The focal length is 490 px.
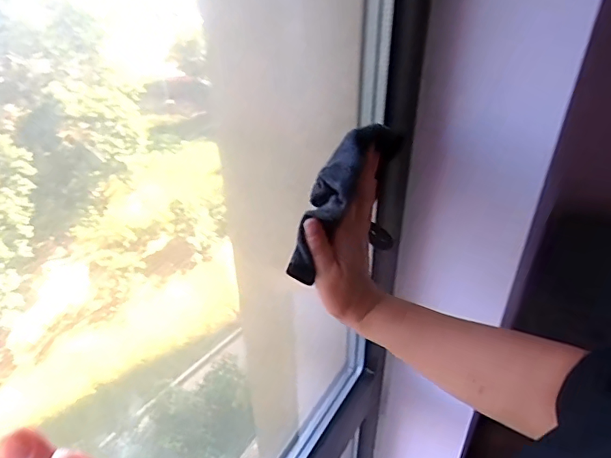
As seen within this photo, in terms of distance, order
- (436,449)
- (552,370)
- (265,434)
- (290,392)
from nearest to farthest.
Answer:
(552,370), (436,449), (290,392), (265,434)

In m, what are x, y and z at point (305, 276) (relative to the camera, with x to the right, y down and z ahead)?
(0.000, 0.042, 0.431)

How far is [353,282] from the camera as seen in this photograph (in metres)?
0.444

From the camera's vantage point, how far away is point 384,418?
0.955m

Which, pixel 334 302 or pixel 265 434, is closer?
pixel 334 302

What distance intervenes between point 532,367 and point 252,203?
0.503 metres

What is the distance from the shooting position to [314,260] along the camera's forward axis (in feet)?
1.395

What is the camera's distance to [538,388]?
16.15 inches

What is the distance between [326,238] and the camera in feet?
1.383

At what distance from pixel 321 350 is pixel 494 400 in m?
0.430

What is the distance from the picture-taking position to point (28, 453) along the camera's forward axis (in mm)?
181

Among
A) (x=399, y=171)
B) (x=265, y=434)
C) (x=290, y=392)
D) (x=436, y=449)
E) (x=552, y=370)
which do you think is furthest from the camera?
(x=265, y=434)

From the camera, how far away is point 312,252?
0.423 meters

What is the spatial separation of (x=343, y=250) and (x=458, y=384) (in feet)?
0.533

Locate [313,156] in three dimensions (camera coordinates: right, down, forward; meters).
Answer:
(0.011, -0.095, 0.648)

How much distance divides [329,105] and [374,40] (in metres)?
0.118

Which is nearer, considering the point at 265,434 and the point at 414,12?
the point at 414,12

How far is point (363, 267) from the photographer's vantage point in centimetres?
45.3

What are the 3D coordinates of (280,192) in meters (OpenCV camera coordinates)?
(-0.037, -0.055, 0.740)

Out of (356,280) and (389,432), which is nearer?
(356,280)

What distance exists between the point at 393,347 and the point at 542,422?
138 millimetres

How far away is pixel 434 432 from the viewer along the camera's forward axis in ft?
3.093
